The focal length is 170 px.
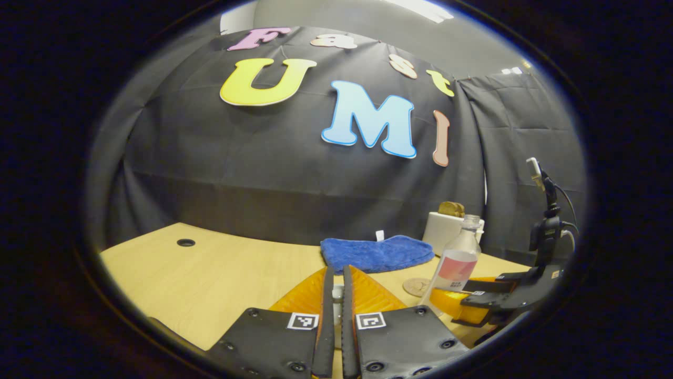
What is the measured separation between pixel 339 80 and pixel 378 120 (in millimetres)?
260

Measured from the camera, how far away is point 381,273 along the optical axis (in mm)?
373

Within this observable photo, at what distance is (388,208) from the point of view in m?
0.59

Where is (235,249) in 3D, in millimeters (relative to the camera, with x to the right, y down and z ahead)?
(-276, 167, 375)

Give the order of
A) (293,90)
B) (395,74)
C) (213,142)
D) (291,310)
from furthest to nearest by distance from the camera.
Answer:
(395,74) → (293,90) → (213,142) → (291,310)

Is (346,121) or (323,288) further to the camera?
(346,121)

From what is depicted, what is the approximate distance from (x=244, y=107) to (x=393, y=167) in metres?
0.59

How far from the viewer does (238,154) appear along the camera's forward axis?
1.501ft

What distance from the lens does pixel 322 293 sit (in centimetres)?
9.0

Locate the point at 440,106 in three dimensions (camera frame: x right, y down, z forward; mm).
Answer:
(554, -544, 653)

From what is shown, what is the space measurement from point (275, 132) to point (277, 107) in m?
0.12

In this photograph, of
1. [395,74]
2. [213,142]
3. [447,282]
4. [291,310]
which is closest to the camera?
[291,310]

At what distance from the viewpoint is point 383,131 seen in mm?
578

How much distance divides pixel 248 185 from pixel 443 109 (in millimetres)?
995

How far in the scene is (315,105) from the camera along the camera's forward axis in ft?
1.71

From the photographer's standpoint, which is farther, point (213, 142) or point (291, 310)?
point (213, 142)

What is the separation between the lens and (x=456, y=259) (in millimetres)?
165

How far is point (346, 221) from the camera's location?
0.56 m

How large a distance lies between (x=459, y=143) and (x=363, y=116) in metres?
0.56

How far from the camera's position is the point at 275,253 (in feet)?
1.36

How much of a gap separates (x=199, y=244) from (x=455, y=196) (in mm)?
1023

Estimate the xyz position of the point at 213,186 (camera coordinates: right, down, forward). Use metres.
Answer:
(-0.399, -0.033, 0.439)

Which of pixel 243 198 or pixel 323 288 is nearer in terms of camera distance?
pixel 323 288
